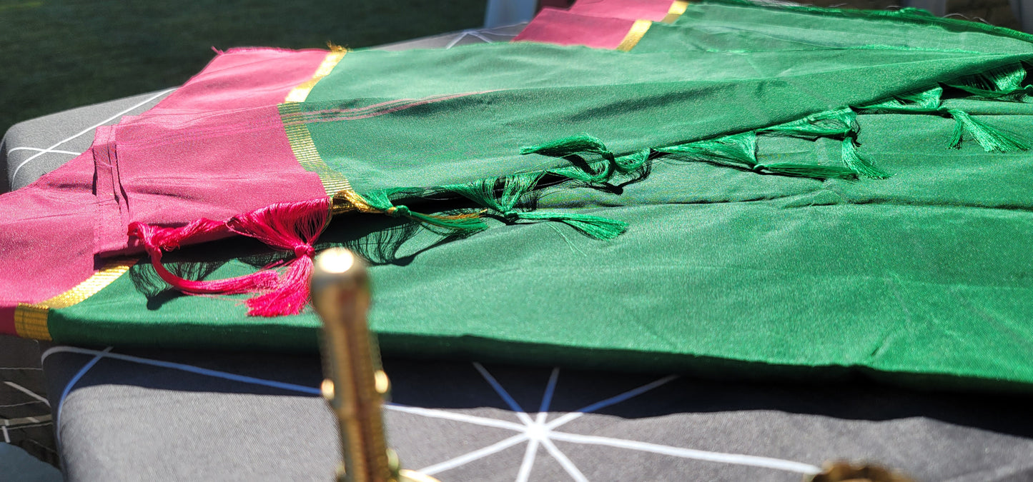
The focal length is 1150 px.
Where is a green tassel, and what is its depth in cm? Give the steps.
Location: (422, 218)
Opposite edges: (361, 195), (485, 228)
Apparent size = √((485 − 361)² + (228 − 195)²) = 128 px
Physical size ≈ 6.4 cm
Depth = focal length × physical size ÷ apparent size = 1150 × 6.4 ÷ 128 = 57.5 cm
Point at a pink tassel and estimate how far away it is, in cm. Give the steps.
Location: (262, 228)
Opposite edges: (148, 253), (313, 253)
Apparent size = 313 − 148 = 165 px
Physical size ≈ 7.9 cm
Depth = focal length × physical size ÷ apparent size = 1150 × 7.9 ÷ 165 = 55.1 cm
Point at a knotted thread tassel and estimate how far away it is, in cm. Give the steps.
Location: (520, 187)
Opposite edges: (445, 187), (623, 231)
Apparent size = √((623 − 445)² + (231 − 187)²) = 183 px
Physical size ≈ 9.3 cm
Depth = focal length × physical size ÷ apparent size = 1150 × 9.3 ÷ 183 = 58.4 cm
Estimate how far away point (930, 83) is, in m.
0.71
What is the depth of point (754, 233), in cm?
55.3
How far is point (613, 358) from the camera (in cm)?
47.7
